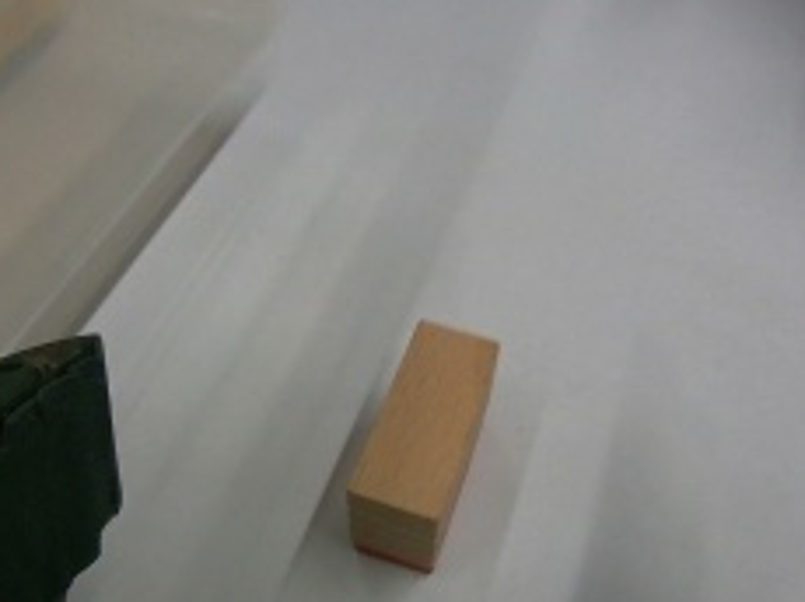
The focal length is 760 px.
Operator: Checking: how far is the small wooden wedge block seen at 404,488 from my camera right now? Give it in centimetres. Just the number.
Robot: 11.6
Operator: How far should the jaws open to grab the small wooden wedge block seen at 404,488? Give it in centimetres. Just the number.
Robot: 1.5
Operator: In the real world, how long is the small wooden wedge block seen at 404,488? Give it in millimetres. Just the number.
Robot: 40
